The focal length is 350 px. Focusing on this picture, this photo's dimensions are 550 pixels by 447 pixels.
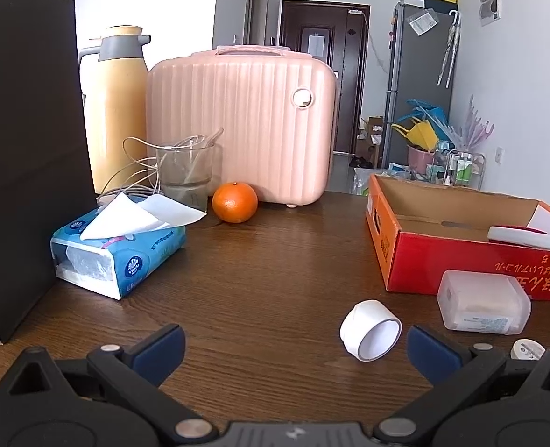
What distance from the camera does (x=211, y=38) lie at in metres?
2.431

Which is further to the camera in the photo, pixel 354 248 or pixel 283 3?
pixel 283 3

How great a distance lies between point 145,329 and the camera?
0.279 metres

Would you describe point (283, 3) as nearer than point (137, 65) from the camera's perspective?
No

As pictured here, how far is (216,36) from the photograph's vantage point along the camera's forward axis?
98.93 inches

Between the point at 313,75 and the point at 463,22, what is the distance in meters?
2.714

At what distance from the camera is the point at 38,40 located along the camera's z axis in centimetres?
27.2

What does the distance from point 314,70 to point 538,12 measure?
1.550 metres

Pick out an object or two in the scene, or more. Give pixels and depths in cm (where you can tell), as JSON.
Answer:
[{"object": "clear plastic container", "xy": [483, 308]}, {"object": "round white lid", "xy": [528, 349], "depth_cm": 24.0}, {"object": "pink case", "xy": [243, 126], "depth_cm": 50.5}, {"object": "yellow thermos", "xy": [117, 102], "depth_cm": 53.6}, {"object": "black paper bag", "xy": [5, 154], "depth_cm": 24.6}, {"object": "white tape roll", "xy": [371, 329]}]

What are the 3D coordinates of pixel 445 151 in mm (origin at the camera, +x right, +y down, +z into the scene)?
(1126, -493, 2104)

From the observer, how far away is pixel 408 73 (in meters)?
2.642

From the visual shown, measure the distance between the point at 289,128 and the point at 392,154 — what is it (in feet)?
8.775

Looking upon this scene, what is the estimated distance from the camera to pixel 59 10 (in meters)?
0.298

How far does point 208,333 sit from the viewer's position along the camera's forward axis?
11.08 inches

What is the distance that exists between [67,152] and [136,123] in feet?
0.729

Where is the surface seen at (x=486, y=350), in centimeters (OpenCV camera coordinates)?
(6.3, 3.8, 8.6)

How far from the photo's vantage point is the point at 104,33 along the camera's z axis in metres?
0.510

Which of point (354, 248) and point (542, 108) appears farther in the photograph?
point (542, 108)
